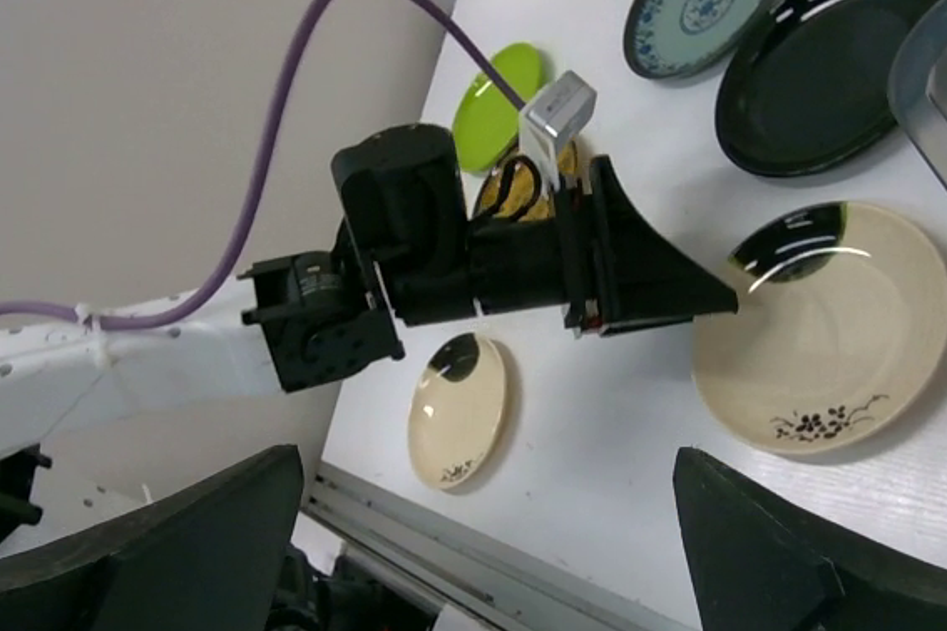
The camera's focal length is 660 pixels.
Euclidean distance to the black plate located at [802, 106] from fingertips	39.4 centimetres.
